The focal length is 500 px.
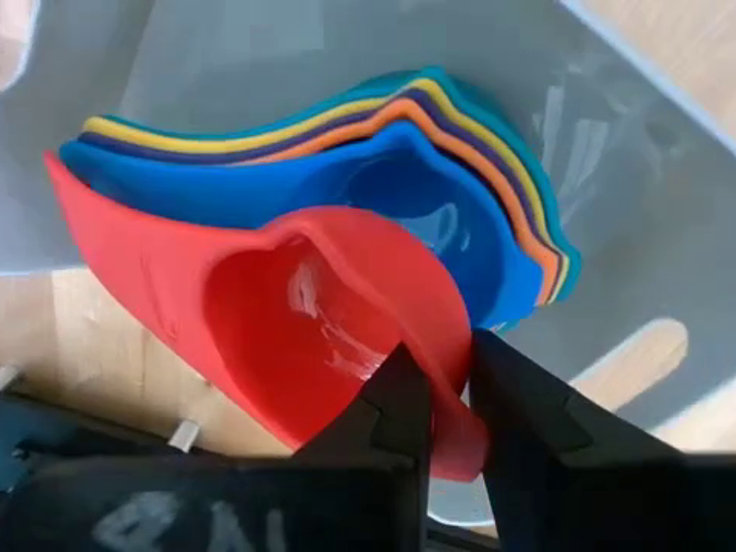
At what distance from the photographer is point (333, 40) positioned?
0.166m

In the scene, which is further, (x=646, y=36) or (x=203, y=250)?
(x=646, y=36)

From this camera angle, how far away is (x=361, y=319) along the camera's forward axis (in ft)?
0.395

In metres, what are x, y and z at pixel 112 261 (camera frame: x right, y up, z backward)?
(-0.066, 0.004, -0.133)

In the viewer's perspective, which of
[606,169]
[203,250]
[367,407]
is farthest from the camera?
[606,169]

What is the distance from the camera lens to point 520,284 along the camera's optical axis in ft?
0.413

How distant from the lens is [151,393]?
276mm

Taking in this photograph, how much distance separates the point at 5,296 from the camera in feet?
0.836

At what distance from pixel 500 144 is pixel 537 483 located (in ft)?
0.258

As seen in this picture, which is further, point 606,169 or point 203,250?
point 606,169

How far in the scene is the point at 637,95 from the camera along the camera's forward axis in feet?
0.521

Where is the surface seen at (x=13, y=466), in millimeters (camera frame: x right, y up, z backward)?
(-196, -105, -285)

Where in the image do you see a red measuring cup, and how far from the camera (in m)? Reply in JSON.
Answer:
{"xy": [290, 331], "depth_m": 0.127}

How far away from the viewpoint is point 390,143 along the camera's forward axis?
11.4 centimetres

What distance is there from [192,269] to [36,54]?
7.9 centimetres

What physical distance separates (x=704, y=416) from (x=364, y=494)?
25.1 cm

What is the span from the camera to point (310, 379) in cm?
12.7

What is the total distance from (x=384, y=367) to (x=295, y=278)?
0.045m
